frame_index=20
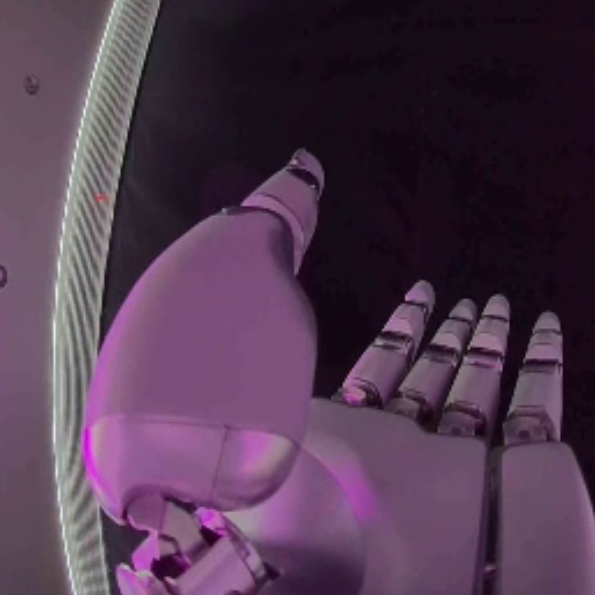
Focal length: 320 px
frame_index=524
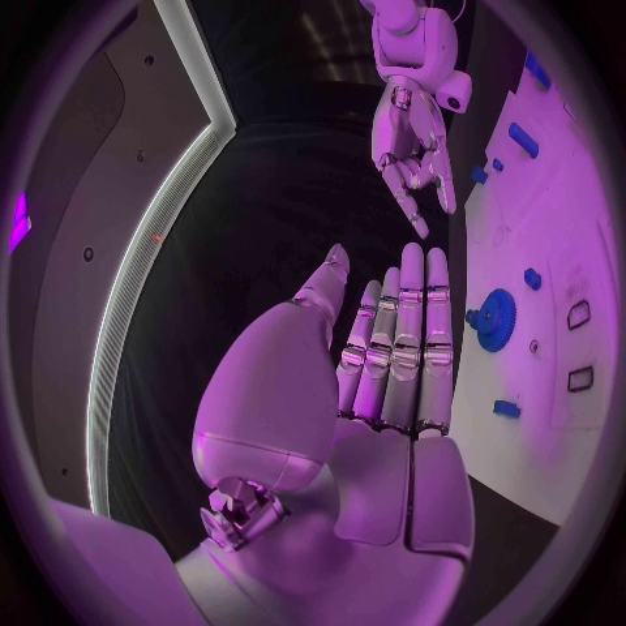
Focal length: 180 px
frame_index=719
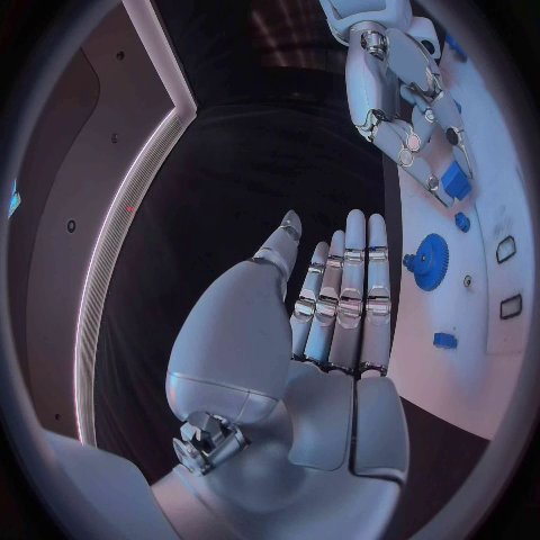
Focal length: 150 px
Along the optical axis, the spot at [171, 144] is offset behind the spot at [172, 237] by 289 millimetres.
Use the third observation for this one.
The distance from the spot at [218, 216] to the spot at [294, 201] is 362 millimetres.
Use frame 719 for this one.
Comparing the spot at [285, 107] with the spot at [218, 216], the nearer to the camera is the spot at [218, 216].
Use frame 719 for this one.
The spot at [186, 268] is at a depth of 662 millimetres.
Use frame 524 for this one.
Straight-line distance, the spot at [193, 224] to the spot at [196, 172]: 462 millimetres.
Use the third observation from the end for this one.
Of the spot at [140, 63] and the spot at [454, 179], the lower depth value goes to the spot at [454, 179].
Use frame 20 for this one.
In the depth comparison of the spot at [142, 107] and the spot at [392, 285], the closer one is the spot at [392, 285].
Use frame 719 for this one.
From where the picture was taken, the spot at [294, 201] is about 635 millimetres away.
